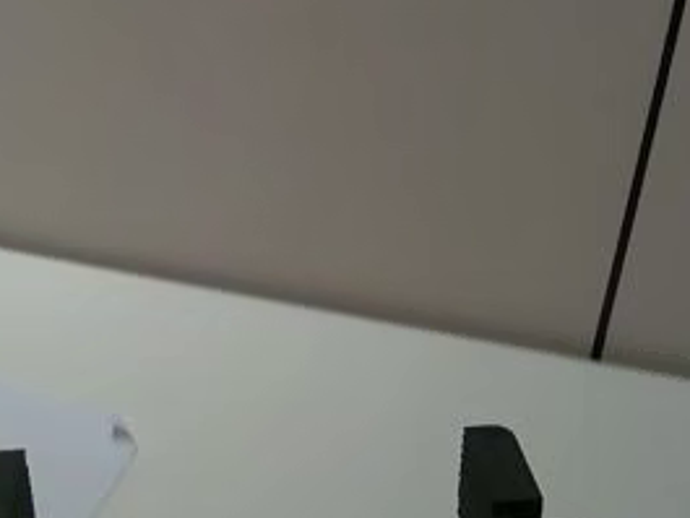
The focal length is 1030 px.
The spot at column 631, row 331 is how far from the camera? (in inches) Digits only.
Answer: 17.9
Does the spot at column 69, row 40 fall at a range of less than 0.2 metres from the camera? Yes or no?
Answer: No.
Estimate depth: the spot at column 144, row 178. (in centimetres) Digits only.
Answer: 47.4
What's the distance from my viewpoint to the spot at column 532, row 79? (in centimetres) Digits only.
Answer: 40.8
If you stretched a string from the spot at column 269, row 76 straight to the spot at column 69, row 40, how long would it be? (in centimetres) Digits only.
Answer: 9.5
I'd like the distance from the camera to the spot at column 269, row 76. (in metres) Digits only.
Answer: 0.433
